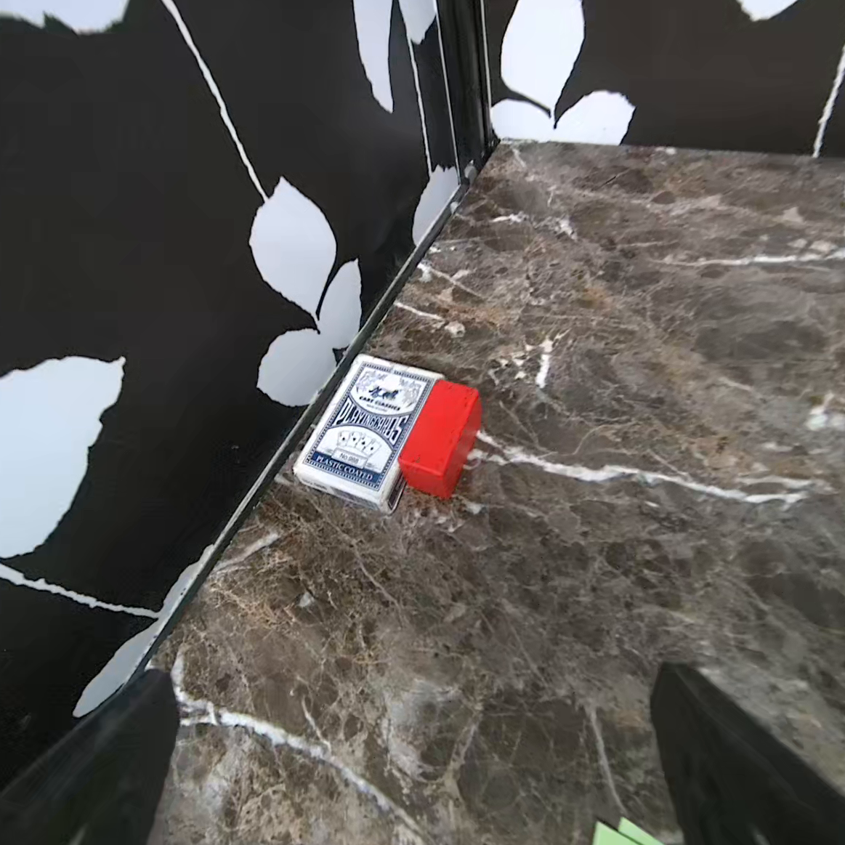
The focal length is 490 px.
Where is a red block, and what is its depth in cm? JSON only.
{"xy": [440, 439], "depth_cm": 27.9}
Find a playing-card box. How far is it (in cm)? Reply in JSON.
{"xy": [364, 431], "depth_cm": 30.4}
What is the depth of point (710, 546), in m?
0.243
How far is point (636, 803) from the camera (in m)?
0.195
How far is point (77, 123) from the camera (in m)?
0.234
